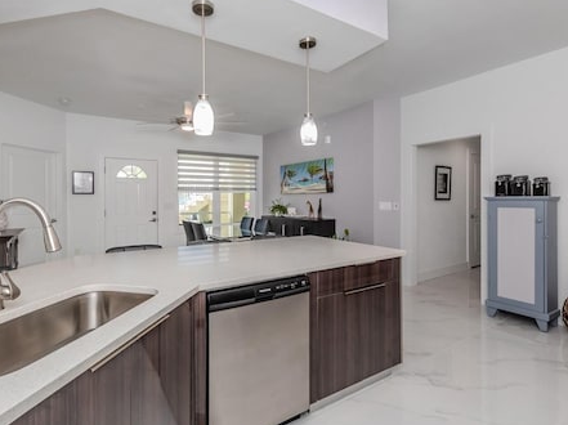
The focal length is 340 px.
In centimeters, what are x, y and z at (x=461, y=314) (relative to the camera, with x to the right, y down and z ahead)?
(180, 103, 357)

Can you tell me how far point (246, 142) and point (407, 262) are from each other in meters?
3.94

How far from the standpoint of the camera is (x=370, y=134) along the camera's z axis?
486 cm

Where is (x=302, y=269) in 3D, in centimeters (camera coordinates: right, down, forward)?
(9, 30, 185)

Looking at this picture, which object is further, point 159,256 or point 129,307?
point 159,256

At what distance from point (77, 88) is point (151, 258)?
3.00m

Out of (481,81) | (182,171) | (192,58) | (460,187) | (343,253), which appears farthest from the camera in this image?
(182,171)

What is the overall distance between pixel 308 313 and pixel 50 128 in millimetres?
4846

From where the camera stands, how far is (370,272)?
2146 mm

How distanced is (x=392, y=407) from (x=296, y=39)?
2345 mm

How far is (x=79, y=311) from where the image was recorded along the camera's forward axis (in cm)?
151

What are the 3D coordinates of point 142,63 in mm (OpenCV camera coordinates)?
(-1370, -1444, 3232)

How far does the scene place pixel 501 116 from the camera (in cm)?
356

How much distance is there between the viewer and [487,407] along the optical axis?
2062 millimetres

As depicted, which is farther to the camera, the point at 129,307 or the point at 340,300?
the point at 340,300

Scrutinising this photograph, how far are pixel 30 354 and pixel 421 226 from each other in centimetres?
455

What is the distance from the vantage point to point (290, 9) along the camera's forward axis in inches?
73.6

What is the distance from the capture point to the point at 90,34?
2.63 m

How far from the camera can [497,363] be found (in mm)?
2558

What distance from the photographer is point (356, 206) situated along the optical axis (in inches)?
204

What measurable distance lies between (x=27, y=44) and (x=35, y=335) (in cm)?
269

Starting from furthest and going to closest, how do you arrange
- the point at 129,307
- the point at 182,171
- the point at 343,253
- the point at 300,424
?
the point at 182,171, the point at 343,253, the point at 300,424, the point at 129,307
